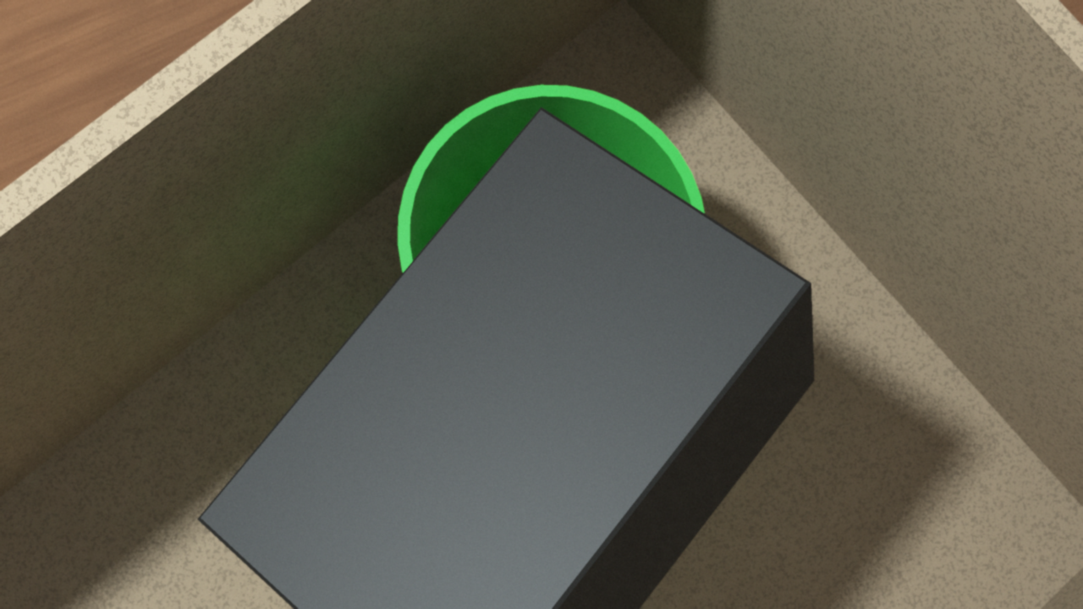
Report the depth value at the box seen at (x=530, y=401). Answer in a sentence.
It's about 10 in away.

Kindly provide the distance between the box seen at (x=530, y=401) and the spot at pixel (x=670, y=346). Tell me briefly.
Around 1 in.

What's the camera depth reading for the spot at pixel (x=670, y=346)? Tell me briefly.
10 in or so.

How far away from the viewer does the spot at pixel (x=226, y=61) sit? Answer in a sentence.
The spot at pixel (x=226, y=61) sits about 10 in away.

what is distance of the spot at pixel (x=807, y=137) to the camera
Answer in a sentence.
I'd estimate 16 in.

